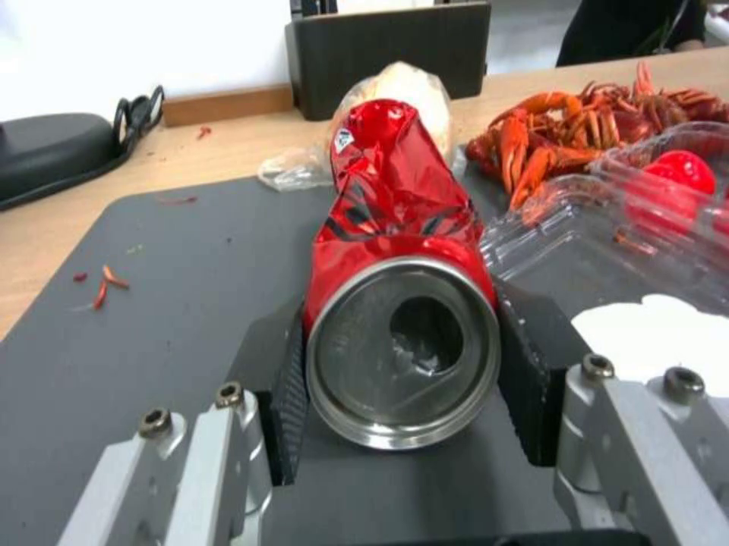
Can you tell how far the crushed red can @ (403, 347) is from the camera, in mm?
110 millimeters
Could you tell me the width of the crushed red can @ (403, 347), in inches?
2.0 inches
